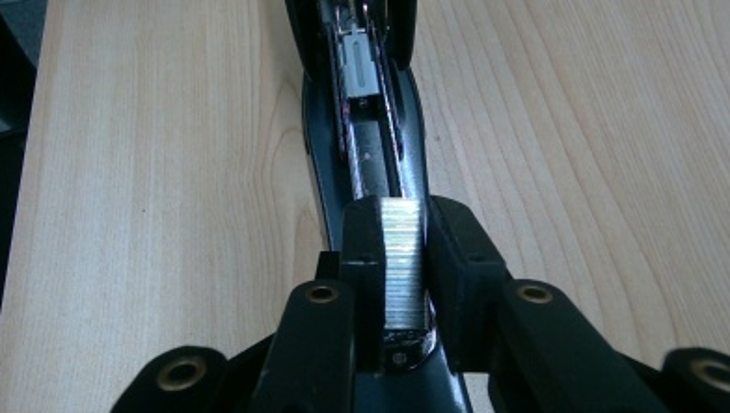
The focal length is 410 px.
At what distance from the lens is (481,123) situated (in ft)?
0.61

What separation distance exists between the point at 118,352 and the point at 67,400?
0.02m

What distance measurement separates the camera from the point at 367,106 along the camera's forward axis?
0.15 metres

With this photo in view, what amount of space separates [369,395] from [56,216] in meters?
0.16

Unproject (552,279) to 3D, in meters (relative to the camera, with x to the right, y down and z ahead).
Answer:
(0.075, 0.029, 0.160)

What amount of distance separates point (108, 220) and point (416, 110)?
0.14m

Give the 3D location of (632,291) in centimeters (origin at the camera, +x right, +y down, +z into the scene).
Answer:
(10.5, 3.3, 15.7)

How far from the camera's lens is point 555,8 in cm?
21.0

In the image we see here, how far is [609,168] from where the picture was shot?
0.578 ft

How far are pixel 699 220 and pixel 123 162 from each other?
0.25 meters

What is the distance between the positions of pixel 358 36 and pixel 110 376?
0.16 metres

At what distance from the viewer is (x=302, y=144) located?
0.19m

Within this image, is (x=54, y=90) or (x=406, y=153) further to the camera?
(x=54, y=90)

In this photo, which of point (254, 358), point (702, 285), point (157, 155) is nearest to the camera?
point (254, 358)

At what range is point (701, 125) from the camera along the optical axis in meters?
0.18

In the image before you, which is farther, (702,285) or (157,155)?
(157,155)

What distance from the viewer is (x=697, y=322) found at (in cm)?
15.2

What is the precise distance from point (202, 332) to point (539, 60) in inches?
7.77

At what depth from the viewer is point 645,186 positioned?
0.566 feet

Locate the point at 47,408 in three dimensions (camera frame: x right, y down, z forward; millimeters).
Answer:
(-119, 76, 151)

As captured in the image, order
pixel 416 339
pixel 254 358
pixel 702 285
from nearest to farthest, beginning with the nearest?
pixel 254 358
pixel 416 339
pixel 702 285

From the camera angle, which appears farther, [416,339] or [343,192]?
[343,192]

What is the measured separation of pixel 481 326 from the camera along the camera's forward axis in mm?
77
